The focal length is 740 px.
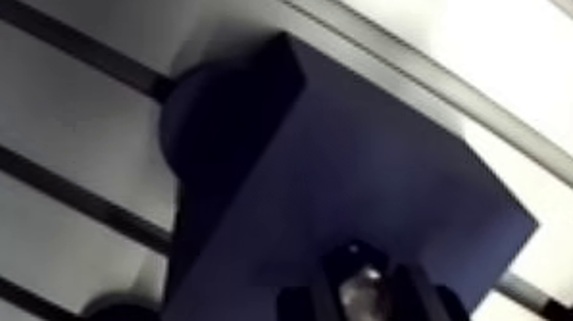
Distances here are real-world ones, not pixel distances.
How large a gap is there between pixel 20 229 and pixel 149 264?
0.163 ft

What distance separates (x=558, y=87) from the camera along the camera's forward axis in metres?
0.249

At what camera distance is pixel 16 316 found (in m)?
0.271

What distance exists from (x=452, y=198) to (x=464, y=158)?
0.029m

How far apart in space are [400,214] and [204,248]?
0.050 metres

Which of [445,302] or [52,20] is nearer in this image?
[445,302]

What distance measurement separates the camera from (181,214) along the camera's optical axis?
23.5cm

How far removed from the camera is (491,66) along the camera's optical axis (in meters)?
0.245

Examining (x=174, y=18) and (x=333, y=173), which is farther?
(x=174, y=18)

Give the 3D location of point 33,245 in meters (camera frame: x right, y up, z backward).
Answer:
(-0.093, -0.031, -0.260)

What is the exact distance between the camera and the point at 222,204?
188 millimetres

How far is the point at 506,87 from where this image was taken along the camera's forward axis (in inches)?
9.76

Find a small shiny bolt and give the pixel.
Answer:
(356, 293)

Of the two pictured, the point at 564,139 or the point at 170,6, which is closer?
the point at 170,6

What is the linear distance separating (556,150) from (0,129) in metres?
0.201

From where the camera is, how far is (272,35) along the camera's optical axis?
23.8 cm

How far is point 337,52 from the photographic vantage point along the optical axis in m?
0.240

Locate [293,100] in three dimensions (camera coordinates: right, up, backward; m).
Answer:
(0.002, 0.014, -0.177)
